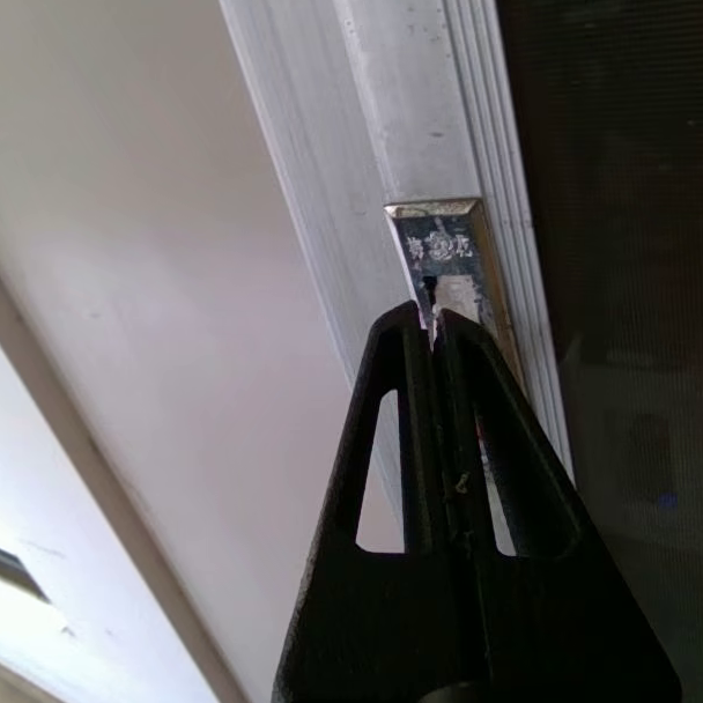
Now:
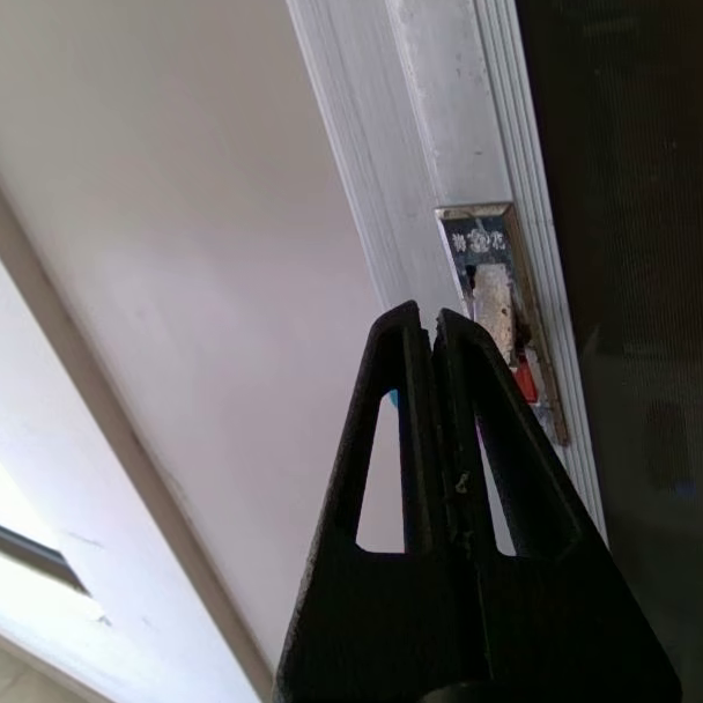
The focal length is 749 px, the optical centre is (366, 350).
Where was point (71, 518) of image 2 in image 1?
[30, 526]
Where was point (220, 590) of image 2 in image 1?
[184, 601]
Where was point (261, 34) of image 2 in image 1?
[211, 10]
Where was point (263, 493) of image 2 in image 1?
[225, 503]
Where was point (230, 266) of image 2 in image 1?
[185, 265]
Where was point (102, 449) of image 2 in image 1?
[57, 455]
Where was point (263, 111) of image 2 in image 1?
[214, 96]
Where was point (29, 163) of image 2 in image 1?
out of view
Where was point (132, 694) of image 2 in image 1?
out of view
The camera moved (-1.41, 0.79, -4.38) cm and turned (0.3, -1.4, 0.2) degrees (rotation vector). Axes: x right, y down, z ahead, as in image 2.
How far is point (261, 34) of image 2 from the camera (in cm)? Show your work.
Match in image 1: (211, 10)
Lens distortion: small
With the camera's turn undone = (211, 10) rotated by (-0.3, 1.4, -0.2) degrees = (229, 17)
Shift in x = 229 - 261 = -32 px
Pixels from centre = 229 - 366 = -137 px
Depth = (focal length * move right - pixels from centre * move ahead) / shift = (749 * (-1.41) - (-137) * (-4.38)) / (-32) = (-1056.09 - 600.06) / (-32) = -1656.15 / (-32) = 51.8 cm
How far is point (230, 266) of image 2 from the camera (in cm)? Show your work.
Match in image 1: (185, 265)
Lens distortion: small
With the camera's turn undone = (185, 265) rotated by (-0.3, 1.4, -0.2) degrees = (204, 270)
Shift in x = 204 - 230 = -26 px
Pixels from centre = 204 - 366 = -162 px
Depth = (focal length * move right - pixels from centre * move ahead) / shift = (749 * (-1.41) - (-162) * (-4.38)) / (-26) = (-1056.09 - 709.56) / (-26) = -1765.65 / (-26) = 67.9 cm
